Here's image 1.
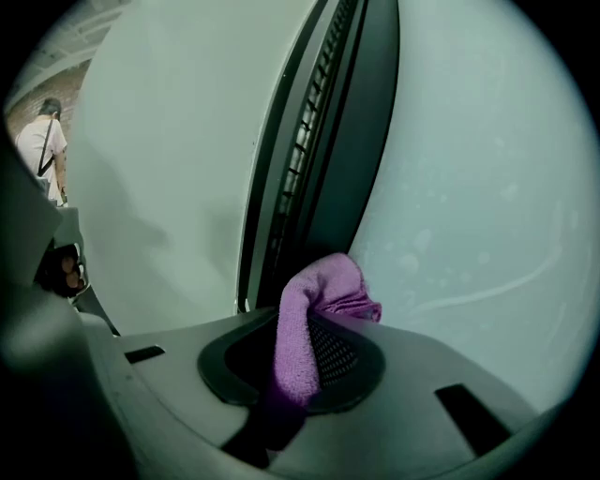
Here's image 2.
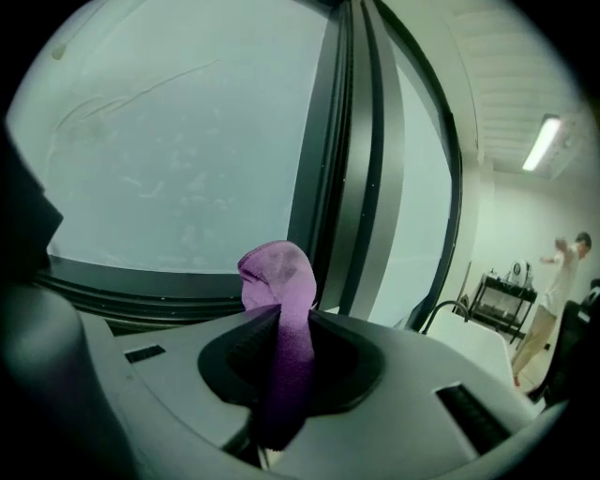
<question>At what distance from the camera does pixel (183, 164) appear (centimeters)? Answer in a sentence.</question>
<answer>It's roughly 12.3 centimeters from the lens.</answer>
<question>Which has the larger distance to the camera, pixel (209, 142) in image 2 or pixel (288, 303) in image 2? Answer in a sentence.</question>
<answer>Pixel (209, 142) in image 2, it's more distant.</answer>
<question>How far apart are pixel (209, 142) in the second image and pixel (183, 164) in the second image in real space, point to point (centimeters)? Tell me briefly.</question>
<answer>About 4.0 centimeters apart.</answer>
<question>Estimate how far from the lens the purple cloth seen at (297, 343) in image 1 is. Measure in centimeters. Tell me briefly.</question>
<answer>8.1 centimeters from the camera.</answer>
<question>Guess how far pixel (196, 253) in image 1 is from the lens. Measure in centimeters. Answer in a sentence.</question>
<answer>The camera is 18.6 centimeters from pixel (196, 253) in image 1.</answer>
